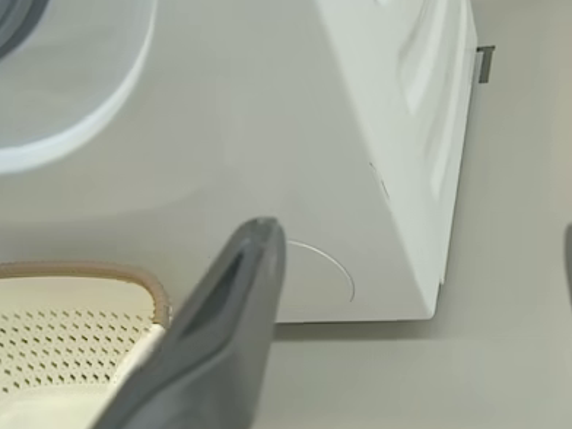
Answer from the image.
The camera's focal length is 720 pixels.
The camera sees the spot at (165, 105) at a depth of 18.9 in.
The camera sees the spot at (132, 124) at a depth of 19.7 in.
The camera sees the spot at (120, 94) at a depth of 19.3 in.
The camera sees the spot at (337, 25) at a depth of 16.5 in.
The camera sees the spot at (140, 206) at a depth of 21.9 in.
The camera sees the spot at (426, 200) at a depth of 22.8 in.
